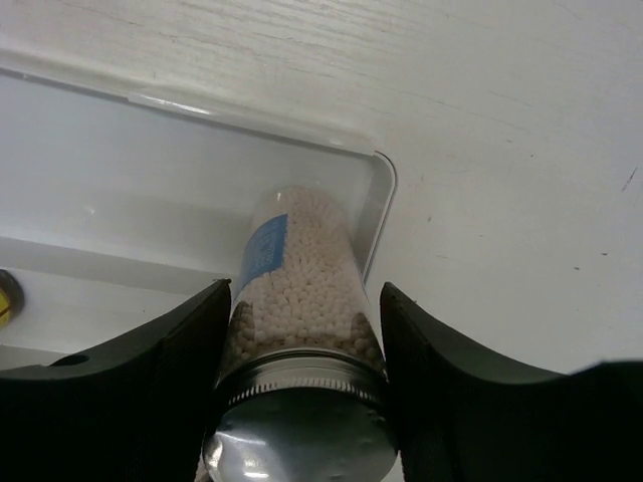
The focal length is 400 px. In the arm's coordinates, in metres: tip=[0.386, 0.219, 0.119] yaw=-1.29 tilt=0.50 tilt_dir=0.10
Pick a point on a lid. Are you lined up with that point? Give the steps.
Lid: pixel (304, 421)
Going straight down, the gripper lands at: (305, 290)
Gap right in the picture ≈ -0.004 m
Gap up in the picture ≈ -0.009 m
Picture right, in the arm's axes = (cos(yaw), sin(yaw)) = (cos(-1.29), sin(-1.29)) = (0.277, -0.961)
Picture up, in the arm's axes = (-sin(yaw), cos(yaw)) = (0.961, 0.277)
Move = gap right × picture right + gap up × picture up = -0.004 × (0.277, -0.961) + (-0.009) × (0.961, 0.277) = (-0.010, 0.001) m
Goal = tip + move = (0.386, 0.219) + (-0.010, 0.001) = (0.376, 0.220) m
Distance to move = √((-0.010)² + 0.001²) = 0.010 m
Lined up (within 0.02 m)? 0.010 < 0.02, so yes
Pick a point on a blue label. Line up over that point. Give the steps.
Blue label: pixel (264, 248)
Going straight down, the gripper lands at: (305, 290)
Gap right in the picture ≈ -0.016 m
Gap up in the picture ≈ 0.006 m
Picture right, in the arm's axes = (cos(yaw), sin(yaw)) = (cos(-1.29), sin(-1.29)) = (0.277, -0.961)
Picture up, in the arm's axes = (-sin(yaw), cos(yaw)) = (0.961, 0.277)
Move = gap right × picture right + gap up × picture up = -0.016 × (0.277, -0.961) + 0.006 × (0.961, 0.277) = (0.001, 0.017) m
Goal = tip + move = (0.386, 0.219) + (0.001, 0.017) = (0.387, 0.236) m
Distance to move = √(0.001² + 0.017²) = 0.017 m
Already lined up (within 0.02 m)? 0.017 < 0.02, so yes
